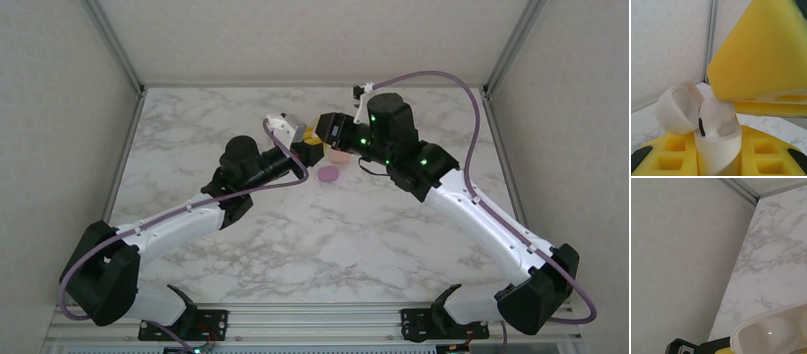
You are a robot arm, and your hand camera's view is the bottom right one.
What's the z-distance of the point at (674, 200) from the camera, in millimeters? A rough figure will do. Number only.
Answer: 742
Estimate the distance between the camera and the point at (766, 268). Report lengths in millimeters. A rough figure will do. Number only.
Answer: 645
How far does the point at (733, 272) sit from the point at (739, 284), in millimeters? A rough figure will do. Number only.
Answer: 59
Calculate the distance from the point at (766, 268) to the point at (763, 245). Report lengths in millimeters. A rough figure will do. Number only.
Answer: 82
Check: the point at (794, 240) nearer than 1000 mm to camera? Reply YES or NO.
Answer: YES.
Between the point at (794, 240) and the point at (763, 284), how far is it, in millimeters? A rough figure will do. Number only.
Answer: 131
Compared with the point at (733, 272), is the point at (763, 284) farther from the camera? Reply YES or NO.
Answer: NO.
what depth is the point at (739, 284) at
Report lengths in millimeters. A rough figure will do. Number only.
Answer: 712
